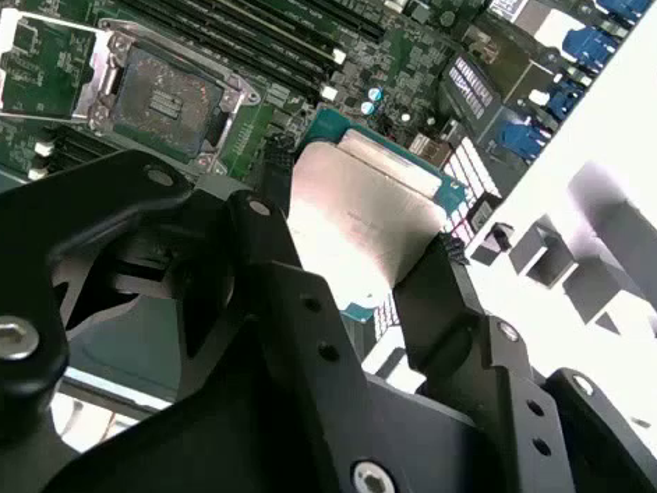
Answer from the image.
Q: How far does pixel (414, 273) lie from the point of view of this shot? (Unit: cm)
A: 15.5 cm
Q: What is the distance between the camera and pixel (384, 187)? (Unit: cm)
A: 14.5 cm
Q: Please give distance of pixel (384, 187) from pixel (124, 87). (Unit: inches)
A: 10.0 in
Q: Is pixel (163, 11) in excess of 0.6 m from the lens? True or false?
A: false
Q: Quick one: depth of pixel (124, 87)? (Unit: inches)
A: 13.3 in
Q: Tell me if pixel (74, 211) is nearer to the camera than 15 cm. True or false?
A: true
